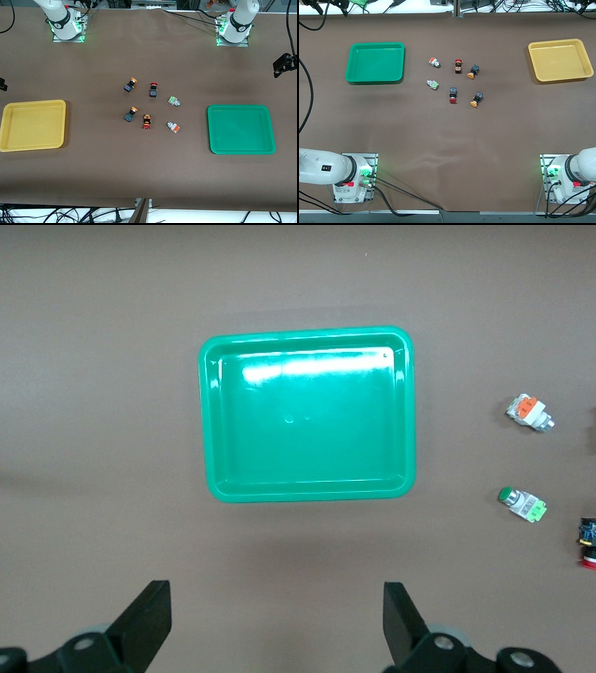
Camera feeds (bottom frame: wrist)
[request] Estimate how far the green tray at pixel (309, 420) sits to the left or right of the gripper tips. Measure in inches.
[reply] right by 0.9 in
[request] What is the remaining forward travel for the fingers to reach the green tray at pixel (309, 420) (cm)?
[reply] 43.6 cm
